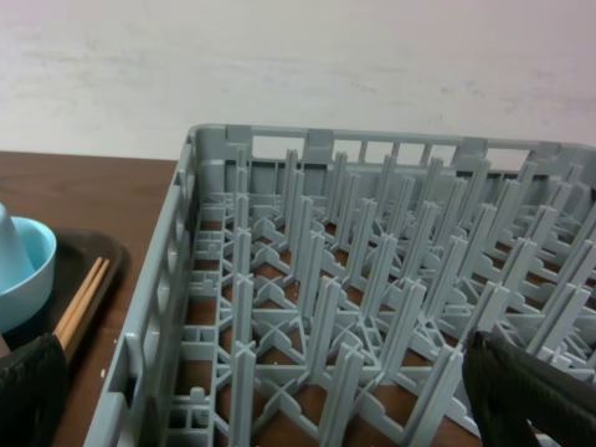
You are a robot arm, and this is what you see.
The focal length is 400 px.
Which direction and how far sideways to align the fingertips with the bowl at (13,306)? left: 17.4 centimetres
What forward distance along the tool axis separates the fingertips from the bowl at (13,306)? 16.1 centimetres
